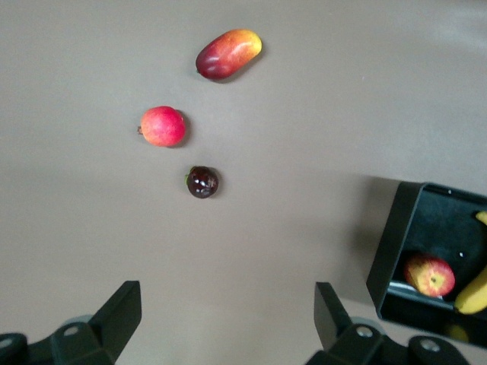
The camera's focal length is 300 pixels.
the dark fruit at (202, 179) distance (gripper tips) (meters) = 0.386
vertical error from the gripper axis to the mango-like fruit at (229, 52), wrist view (meters) = 0.258 up
depth to the mango-like fruit at (229, 52) (meters) = 0.499
